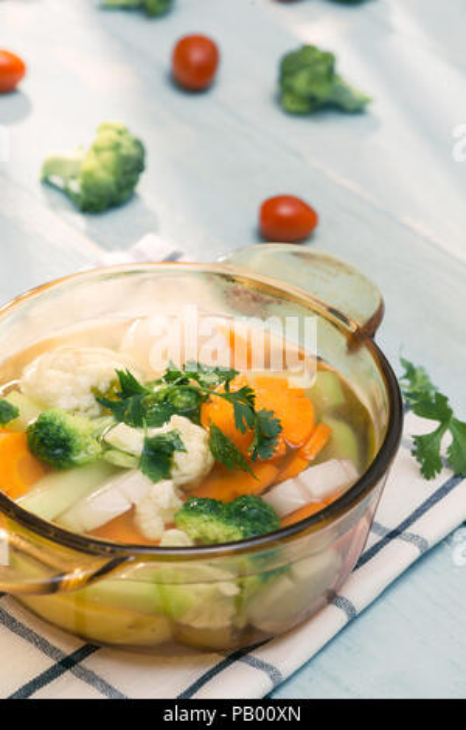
Q: So how far away from us is the carrot slice @ (266, 399) in this picture? No need to be exact.
A: 20 inches
Q: Which object lies further away from the lens, the green broccoli piece on table @ (98, 170) or the green herb garnish @ (188, 406)?
A: the green broccoli piece on table
Q: camera to the cherry tomato @ (286, 219) distance pls
No need to be exact.
A: 27 inches
